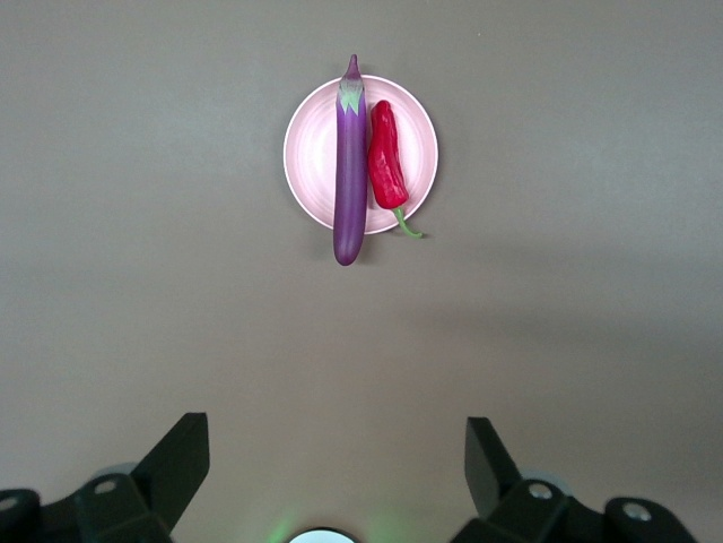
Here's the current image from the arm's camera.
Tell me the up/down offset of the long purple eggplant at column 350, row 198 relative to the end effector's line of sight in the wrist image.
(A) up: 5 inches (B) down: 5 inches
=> (A) up: 5 inches
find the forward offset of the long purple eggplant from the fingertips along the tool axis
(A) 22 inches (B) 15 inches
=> (B) 15 inches
